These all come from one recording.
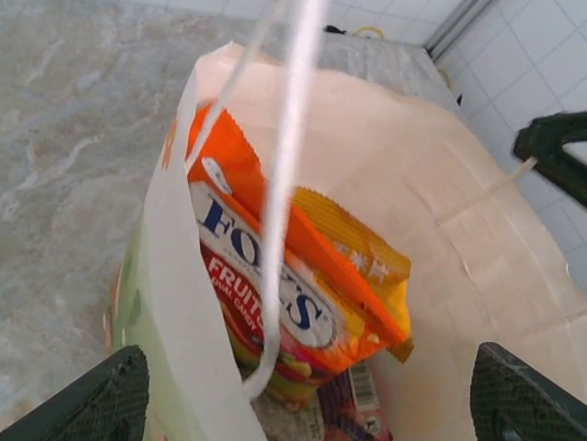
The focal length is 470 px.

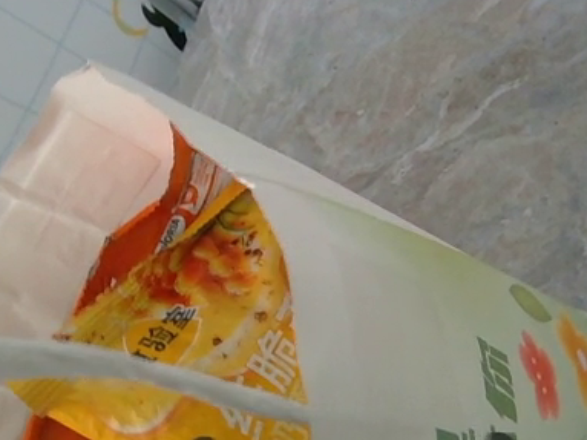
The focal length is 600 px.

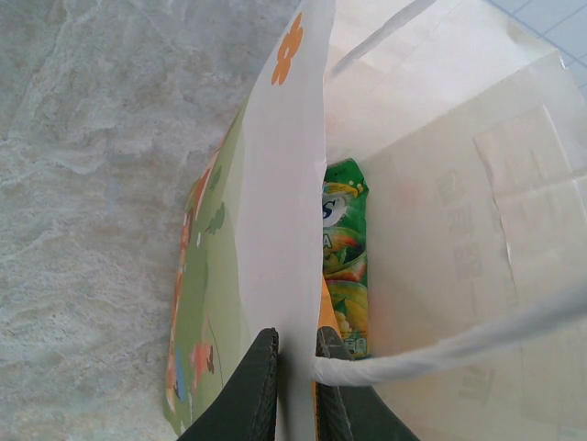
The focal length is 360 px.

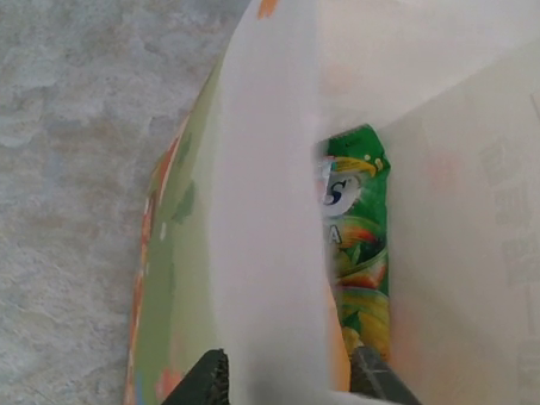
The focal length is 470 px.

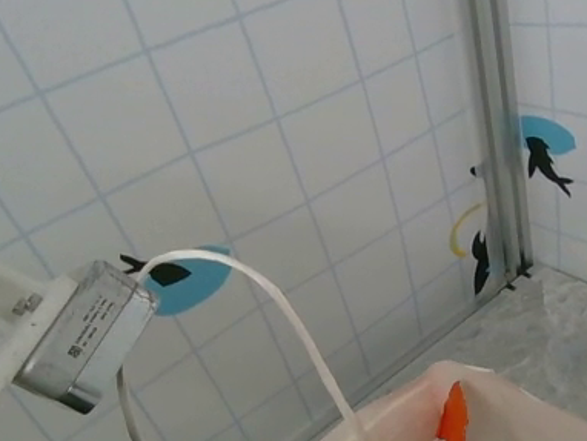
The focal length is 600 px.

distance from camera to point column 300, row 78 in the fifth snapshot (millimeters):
532
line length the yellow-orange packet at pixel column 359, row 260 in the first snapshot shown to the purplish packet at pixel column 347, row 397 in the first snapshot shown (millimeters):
147
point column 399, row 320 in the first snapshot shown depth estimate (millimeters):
194
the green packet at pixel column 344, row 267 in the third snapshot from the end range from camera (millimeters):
282
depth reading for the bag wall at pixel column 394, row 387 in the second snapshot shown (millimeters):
118
